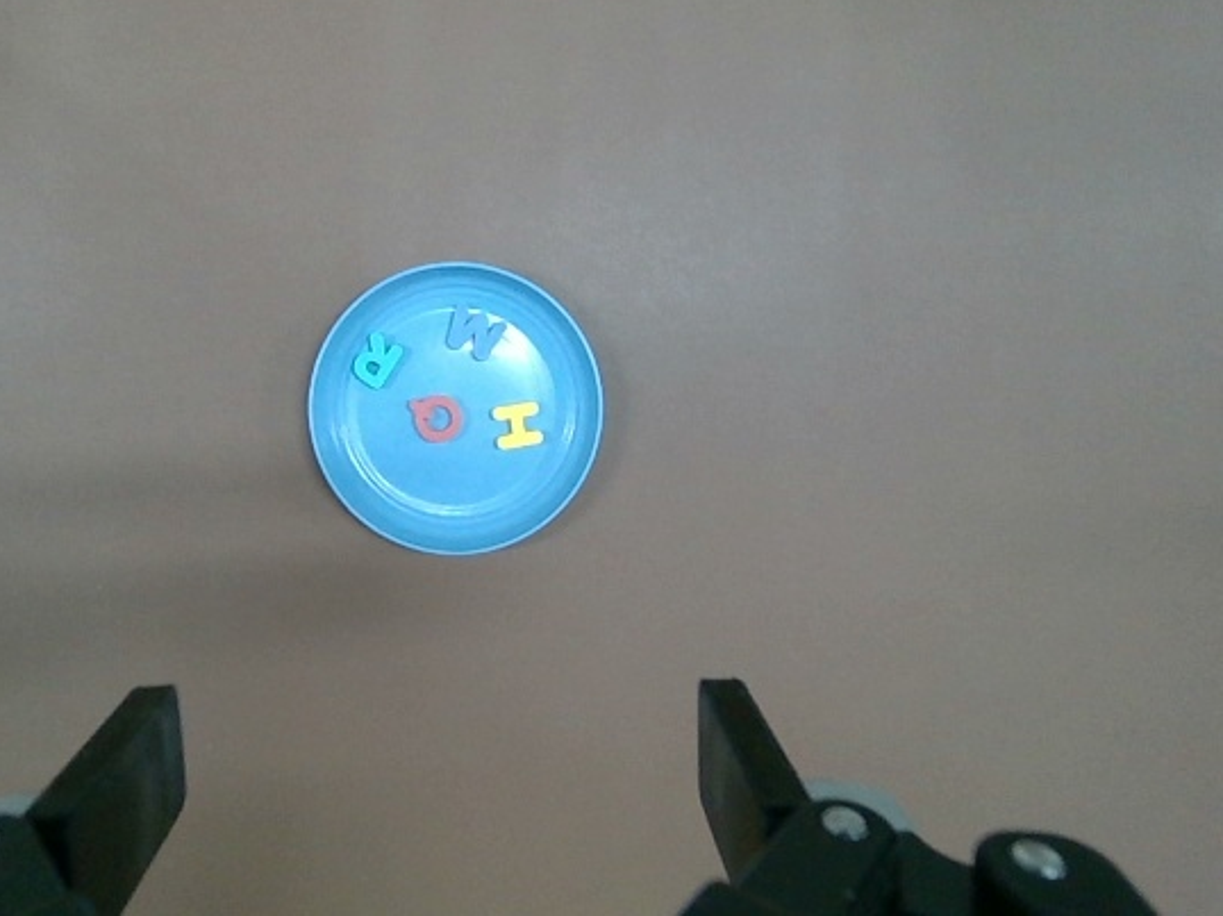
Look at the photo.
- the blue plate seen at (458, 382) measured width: 0.196m.
